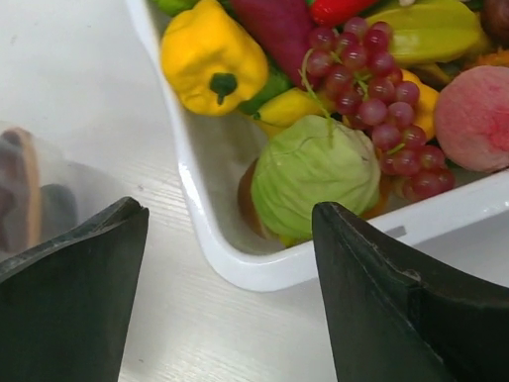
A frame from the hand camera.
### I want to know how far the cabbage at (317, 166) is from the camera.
roughly 28.6 centimetres

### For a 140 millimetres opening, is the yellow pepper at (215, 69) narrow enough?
yep

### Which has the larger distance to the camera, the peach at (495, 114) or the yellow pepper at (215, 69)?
the yellow pepper

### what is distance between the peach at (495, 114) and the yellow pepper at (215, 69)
roughly 18.1 centimetres

